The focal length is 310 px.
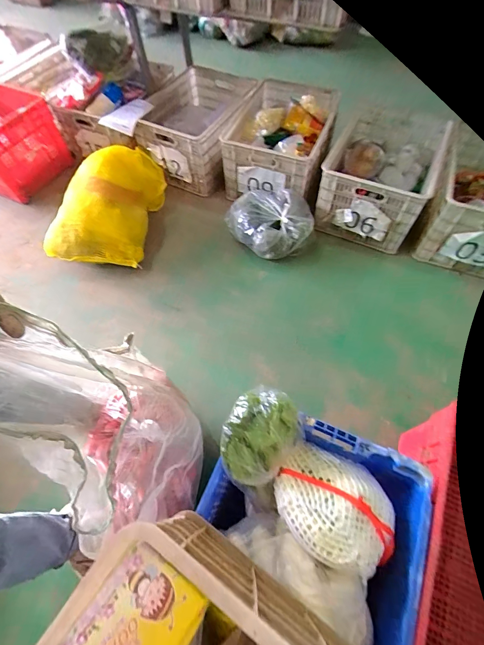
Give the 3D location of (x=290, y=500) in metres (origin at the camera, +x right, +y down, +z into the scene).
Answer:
(0.089, 0.331, 0.568)

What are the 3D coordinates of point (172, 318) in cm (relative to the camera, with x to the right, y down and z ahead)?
(-25.7, -1.4, 112.6)

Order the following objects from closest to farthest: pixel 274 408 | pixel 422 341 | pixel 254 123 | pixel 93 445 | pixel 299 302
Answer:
pixel 274 408 → pixel 93 445 → pixel 422 341 → pixel 299 302 → pixel 254 123

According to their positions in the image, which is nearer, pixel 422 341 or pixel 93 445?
pixel 93 445

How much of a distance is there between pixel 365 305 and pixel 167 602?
1005 mm

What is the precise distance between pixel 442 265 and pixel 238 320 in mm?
797

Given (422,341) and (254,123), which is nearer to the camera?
(422,341)

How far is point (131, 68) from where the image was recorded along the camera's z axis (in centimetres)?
133.6

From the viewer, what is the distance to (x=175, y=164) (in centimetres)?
135.9

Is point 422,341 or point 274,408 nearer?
point 274,408

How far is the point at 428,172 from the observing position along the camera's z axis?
3.827 feet

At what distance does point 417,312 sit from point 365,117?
902 millimetres

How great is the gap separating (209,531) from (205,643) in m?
0.137

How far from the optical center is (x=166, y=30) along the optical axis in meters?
1.964

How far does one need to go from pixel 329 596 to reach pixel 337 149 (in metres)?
1.326

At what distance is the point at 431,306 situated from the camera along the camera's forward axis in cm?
101.1

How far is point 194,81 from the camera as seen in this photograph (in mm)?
1494

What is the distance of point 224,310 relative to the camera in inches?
44.29

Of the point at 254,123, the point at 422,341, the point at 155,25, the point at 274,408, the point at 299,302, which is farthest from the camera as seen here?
the point at 155,25

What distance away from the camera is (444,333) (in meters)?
0.965

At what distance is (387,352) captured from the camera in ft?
3.329

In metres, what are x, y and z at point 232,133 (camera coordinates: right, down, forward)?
(-0.040, -0.822, 1.328)

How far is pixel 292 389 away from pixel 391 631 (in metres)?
0.605
